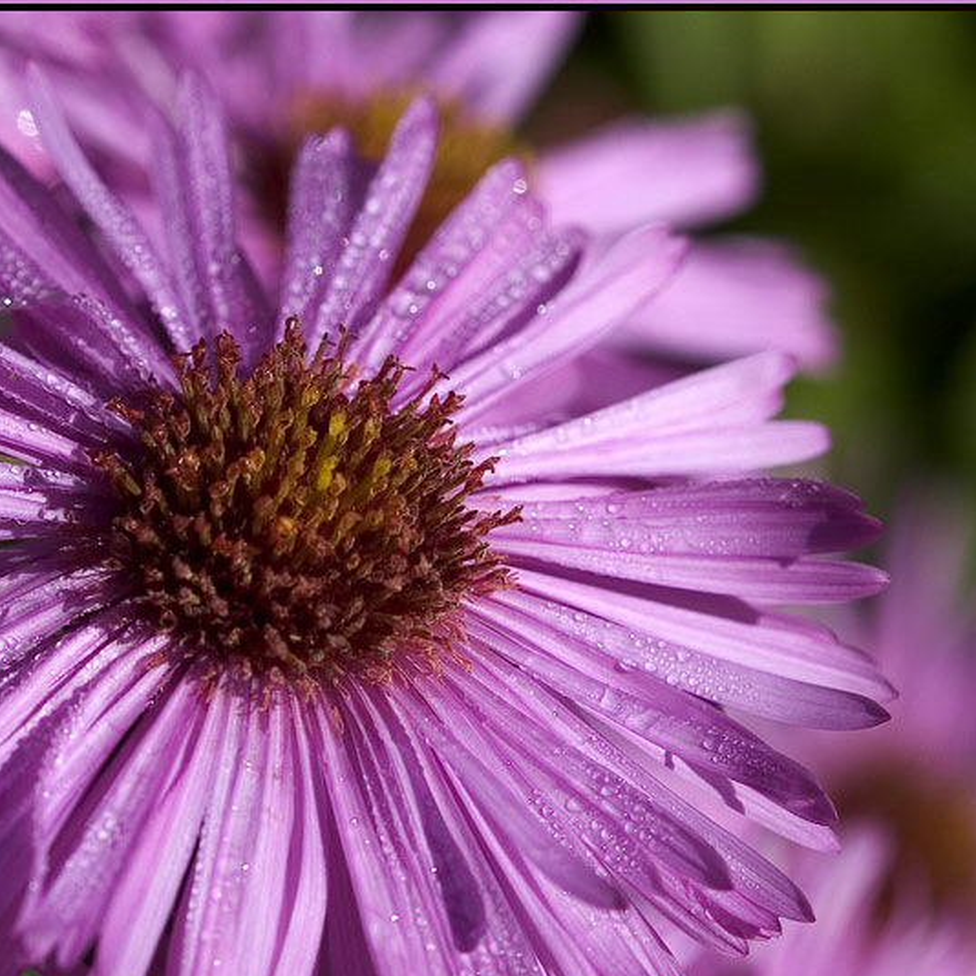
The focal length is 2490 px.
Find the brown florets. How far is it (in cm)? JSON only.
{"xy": [298, 514], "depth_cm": 8.8}
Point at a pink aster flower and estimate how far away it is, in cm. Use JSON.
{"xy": [287, 618], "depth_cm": 8.6}
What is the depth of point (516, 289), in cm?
9.0
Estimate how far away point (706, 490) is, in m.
0.087
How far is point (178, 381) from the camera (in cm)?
8.7
